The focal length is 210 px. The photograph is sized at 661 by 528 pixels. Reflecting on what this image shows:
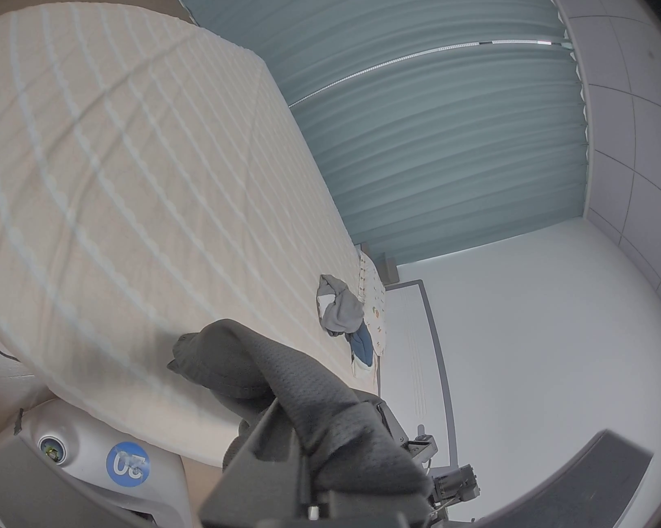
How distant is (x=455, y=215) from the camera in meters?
1.713

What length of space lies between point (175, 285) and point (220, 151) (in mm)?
357

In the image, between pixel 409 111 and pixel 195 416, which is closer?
pixel 195 416

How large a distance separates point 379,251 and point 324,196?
1.027m

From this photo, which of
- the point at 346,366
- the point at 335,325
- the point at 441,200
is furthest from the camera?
the point at 441,200

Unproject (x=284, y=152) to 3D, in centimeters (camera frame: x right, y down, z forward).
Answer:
(-19.0, -47.7, 82.4)

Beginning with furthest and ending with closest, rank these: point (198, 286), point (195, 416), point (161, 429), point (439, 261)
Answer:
point (439, 261) > point (198, 286) > point (195, 416) > point (161, 429)

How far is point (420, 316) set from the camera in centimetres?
153.9

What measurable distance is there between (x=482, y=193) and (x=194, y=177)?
2.031m

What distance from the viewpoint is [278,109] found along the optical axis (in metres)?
0.900

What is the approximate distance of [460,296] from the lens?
1.546 meters

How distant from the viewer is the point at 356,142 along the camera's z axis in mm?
1449

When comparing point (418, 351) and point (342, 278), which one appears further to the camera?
point (418, 351)

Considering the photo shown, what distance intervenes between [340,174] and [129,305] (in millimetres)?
1646

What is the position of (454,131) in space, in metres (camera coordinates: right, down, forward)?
(0.935, -0.981, 1.296)

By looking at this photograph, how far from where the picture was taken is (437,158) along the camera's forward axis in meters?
1.446

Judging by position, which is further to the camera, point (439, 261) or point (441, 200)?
point (439, 261)

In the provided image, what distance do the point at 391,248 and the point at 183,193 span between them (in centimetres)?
190.0

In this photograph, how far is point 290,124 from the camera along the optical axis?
39.30 inches

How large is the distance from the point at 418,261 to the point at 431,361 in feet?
3.495

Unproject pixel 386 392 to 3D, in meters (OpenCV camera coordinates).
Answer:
(0.366, 0.812, 1.191)

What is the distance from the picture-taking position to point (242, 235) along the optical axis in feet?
1.510

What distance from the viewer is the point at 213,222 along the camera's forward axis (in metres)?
0.383
